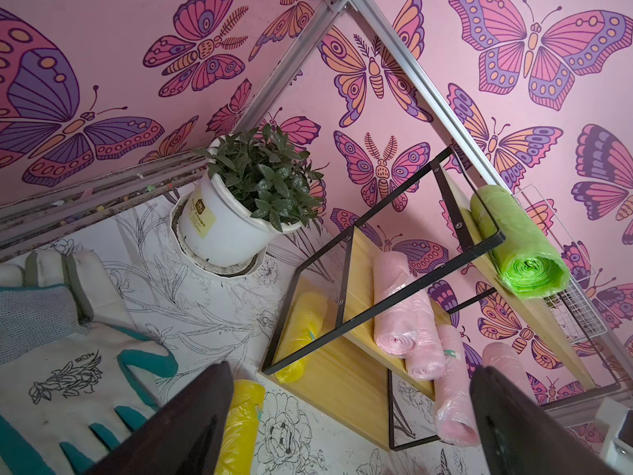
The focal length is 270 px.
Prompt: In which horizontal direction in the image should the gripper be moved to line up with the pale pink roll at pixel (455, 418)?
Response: Right

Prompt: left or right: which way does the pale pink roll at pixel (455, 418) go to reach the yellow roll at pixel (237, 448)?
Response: Left

